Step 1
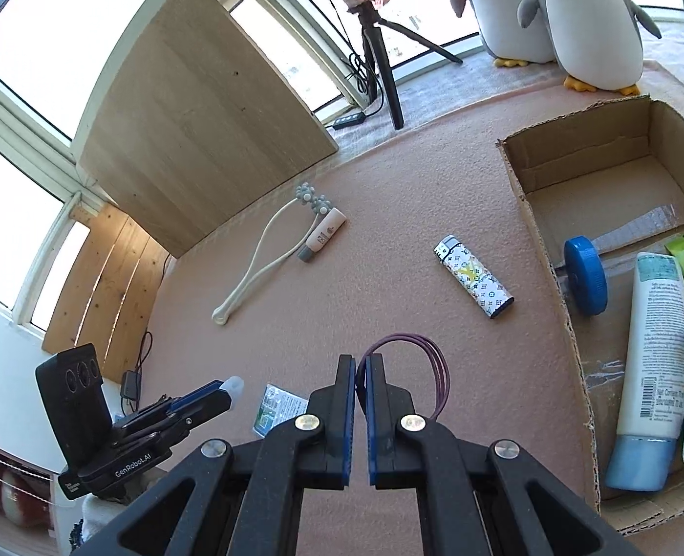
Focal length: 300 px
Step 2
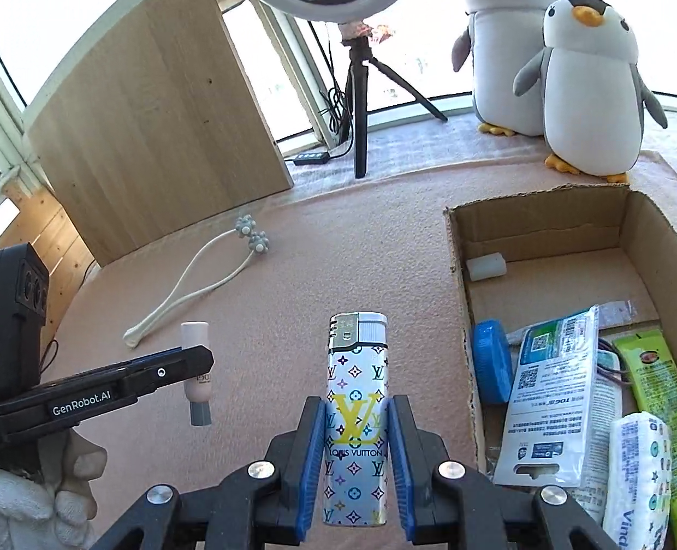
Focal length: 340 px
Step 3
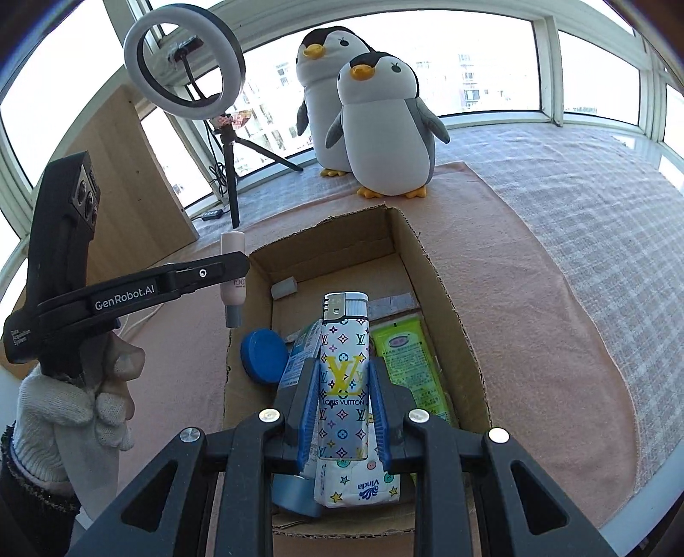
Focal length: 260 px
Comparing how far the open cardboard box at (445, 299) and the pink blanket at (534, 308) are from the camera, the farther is the pink blanket.
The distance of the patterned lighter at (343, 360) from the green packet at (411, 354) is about 107 millimeters.
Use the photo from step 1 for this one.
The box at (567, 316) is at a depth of 115 millimeters.
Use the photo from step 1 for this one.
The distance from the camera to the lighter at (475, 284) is 209 millimeters.
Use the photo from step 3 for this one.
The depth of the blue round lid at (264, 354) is 219 millimeters.
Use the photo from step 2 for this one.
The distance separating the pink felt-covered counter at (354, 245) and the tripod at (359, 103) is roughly 210 millimeters.
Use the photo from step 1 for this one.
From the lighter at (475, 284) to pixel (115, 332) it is 811 millimeters.
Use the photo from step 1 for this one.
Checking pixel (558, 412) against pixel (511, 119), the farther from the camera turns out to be pixel (511, 119).
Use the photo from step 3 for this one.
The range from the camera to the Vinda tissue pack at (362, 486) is 127 millimeters.
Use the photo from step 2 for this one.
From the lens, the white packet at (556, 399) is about 142 millimeters away.
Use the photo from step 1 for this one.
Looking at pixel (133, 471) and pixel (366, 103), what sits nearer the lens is pixel (133, 471).
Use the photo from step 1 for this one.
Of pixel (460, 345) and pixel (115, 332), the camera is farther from pixel (115, 332).
